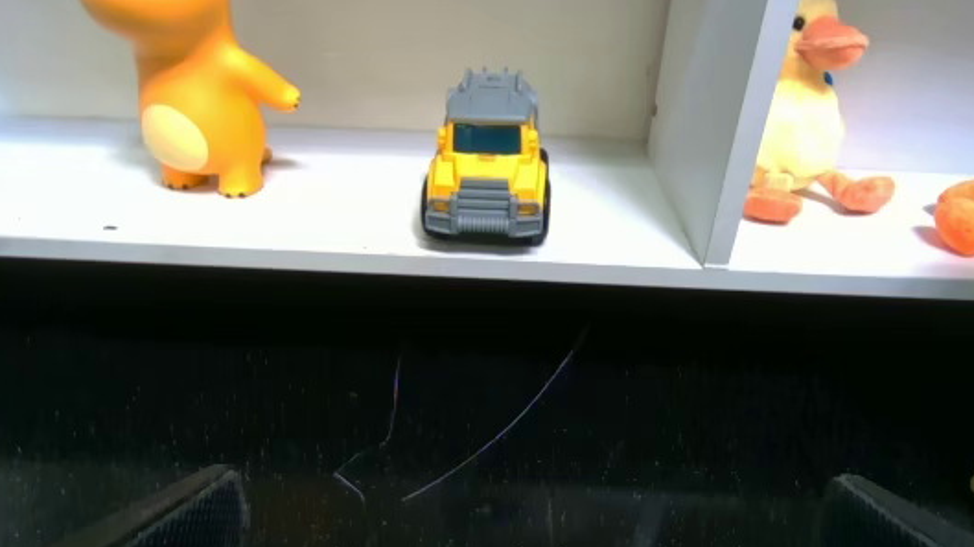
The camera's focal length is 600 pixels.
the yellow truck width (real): 2.1 inches
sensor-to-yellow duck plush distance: 13.3 inches
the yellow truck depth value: 10.7 inches
